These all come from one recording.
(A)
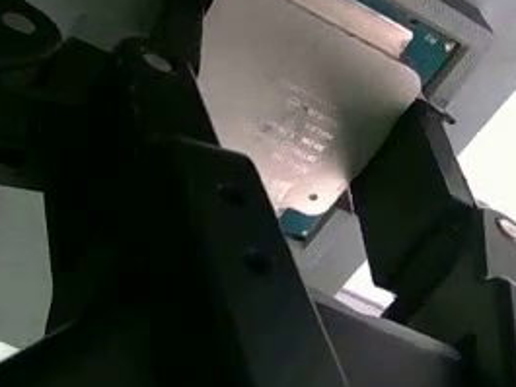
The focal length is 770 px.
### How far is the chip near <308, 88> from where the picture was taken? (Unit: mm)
139 millimeters or so.

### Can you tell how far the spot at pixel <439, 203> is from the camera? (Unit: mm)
The depth is 128 millimeters.

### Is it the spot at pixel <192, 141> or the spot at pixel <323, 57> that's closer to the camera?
The spot at pixel <192, 141> is nearer the lens.

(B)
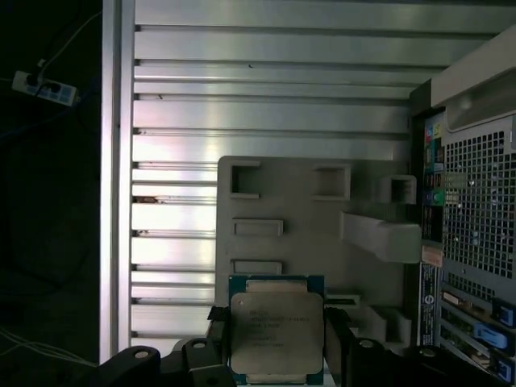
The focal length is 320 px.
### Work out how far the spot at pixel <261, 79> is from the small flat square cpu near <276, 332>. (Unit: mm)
It comes to 297 millimeters.

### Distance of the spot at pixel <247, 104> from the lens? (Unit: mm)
Roughly 365 millimeters from the viewpoint.

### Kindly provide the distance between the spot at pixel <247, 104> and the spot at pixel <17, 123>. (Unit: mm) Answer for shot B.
Roughly 1172 millimeters in a straight line.

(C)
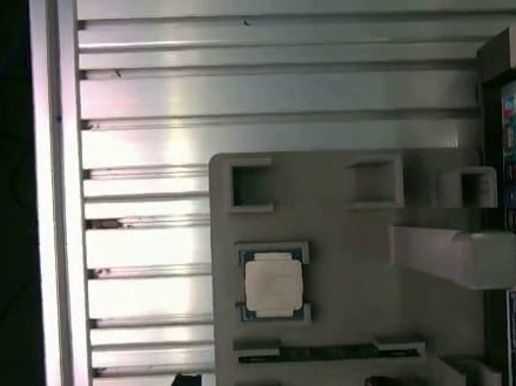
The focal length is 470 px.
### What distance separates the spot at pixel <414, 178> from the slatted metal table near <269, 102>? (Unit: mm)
~129 millimeters

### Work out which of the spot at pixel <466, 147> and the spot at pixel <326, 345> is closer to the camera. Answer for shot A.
The nearer one is the spot at pixel <326, 345>.

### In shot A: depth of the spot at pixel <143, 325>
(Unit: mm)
Approximately 78 millimeters.

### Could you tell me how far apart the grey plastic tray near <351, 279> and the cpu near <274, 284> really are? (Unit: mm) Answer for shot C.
The distance is about 63 millimeters.

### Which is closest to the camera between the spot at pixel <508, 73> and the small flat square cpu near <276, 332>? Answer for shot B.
That would be the small flat square cpu near <276, 332>.

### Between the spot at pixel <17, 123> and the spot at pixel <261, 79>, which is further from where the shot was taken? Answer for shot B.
The spot at pixel <17, 123>, I'd say.

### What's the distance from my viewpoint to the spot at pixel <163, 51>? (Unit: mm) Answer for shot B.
I'd estimate 363 millimeters.

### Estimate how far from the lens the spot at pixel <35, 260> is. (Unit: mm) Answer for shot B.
It's 1171 millimeters away.

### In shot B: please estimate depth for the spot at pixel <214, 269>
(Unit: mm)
Somewhere near 370 millimeters.

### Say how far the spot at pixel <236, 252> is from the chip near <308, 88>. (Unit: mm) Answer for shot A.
66 millimeters

